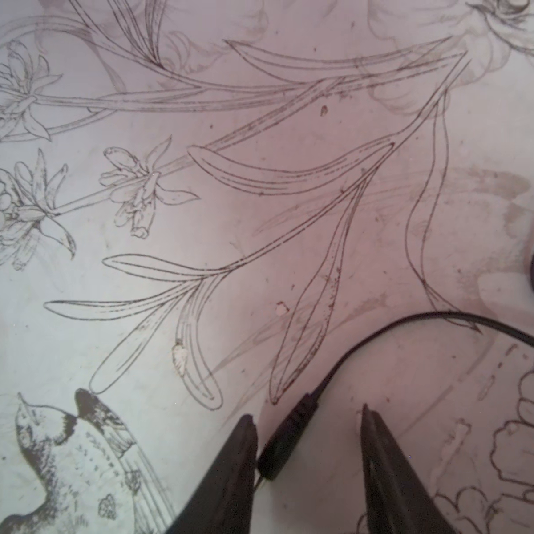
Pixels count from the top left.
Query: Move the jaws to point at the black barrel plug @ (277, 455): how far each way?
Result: Just 9 mm left and 8 mm down.
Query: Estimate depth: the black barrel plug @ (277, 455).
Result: Roughly 97 mm.
